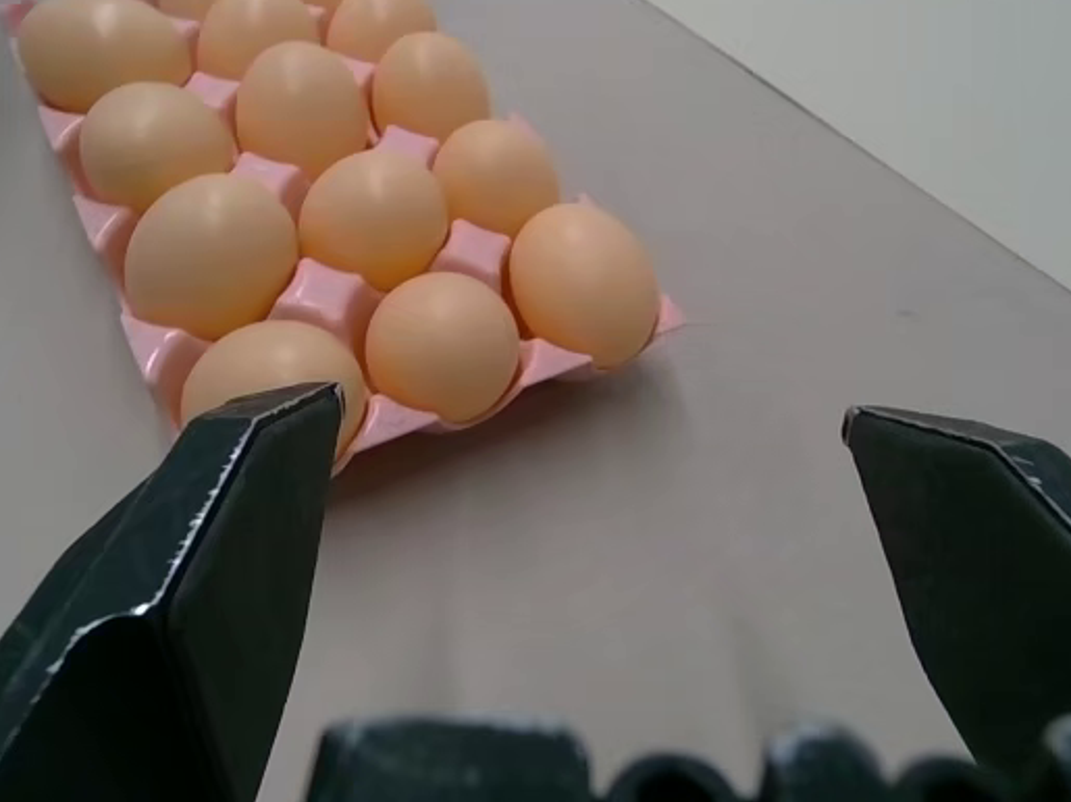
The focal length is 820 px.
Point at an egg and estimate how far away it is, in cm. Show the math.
Position in the image: (88, 42)
Edges: (23, 65), (171, 24)
Size in pixels = √((171 − 23)² + (65 − 24)²) = 154 px
Physical size ≈ 4.6 cm
Depth = focal length × physical size / size in pixels = 820 × 4.6 / 154 = 24.5 cm
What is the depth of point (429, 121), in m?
0.26
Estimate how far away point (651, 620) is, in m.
0.19
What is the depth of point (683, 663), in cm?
18.4
